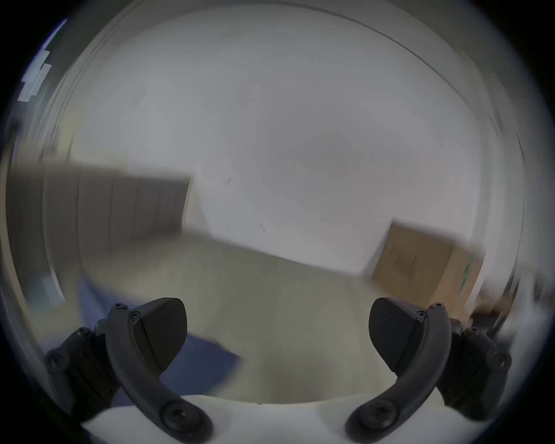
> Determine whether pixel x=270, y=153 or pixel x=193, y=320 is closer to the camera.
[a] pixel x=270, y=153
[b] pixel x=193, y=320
b
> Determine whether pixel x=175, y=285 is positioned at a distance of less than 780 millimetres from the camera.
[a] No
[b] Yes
b
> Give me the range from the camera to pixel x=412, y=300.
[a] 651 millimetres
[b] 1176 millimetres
a
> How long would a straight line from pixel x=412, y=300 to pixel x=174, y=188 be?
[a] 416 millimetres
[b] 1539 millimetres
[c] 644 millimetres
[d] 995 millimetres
b
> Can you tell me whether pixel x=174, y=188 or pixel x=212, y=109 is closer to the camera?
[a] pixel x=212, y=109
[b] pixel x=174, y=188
b
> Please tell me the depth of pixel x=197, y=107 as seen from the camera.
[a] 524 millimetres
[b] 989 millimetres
b
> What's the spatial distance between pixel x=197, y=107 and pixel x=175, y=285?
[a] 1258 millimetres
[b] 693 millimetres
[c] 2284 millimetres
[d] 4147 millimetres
a
